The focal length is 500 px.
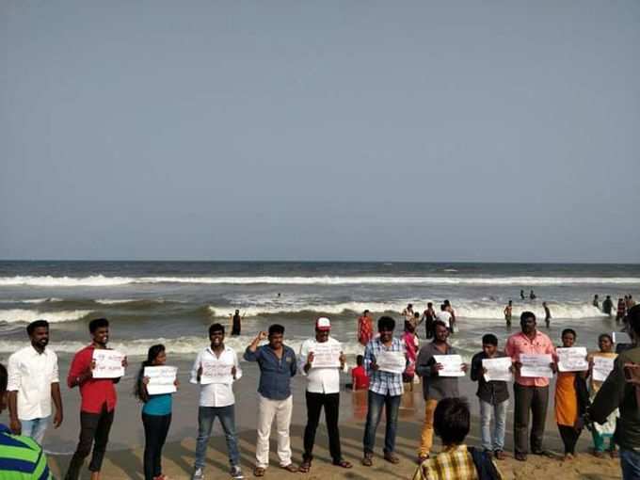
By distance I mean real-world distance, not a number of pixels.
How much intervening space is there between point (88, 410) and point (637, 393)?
5244mm

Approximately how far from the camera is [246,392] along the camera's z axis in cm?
1101

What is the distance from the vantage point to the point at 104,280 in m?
49.0

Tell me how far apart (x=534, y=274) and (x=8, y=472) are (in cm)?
8018

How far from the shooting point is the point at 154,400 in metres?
5.66

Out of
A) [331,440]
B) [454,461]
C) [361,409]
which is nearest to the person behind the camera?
[454,461]

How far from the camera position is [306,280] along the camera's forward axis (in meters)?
54.2

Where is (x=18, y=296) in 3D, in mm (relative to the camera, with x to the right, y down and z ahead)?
(-21113, 3985, 34781)

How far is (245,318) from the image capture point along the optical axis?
24.9 metres

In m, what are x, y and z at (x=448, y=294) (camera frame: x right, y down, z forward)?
(10.03, 4.22, 38.78)

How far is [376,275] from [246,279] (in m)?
19.3

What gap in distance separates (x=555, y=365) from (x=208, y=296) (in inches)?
1242

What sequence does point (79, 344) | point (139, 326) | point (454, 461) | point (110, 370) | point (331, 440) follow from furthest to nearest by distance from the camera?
point (139, 326)
point (79, 344)
point (331, 440)
point (110, 370)
point (454, 461)

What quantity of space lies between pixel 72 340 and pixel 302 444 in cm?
1383

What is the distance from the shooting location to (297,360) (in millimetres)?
6777

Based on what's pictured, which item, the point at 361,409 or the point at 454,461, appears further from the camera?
the point at 361,409

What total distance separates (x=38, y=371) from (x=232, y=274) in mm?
64288

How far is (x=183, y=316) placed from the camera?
24938 mm

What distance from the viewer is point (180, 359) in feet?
48.0

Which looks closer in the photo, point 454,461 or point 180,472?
point 454,461

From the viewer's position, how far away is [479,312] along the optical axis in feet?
90.6

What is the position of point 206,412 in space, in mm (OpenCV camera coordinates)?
(-1385, 2110, 6070)
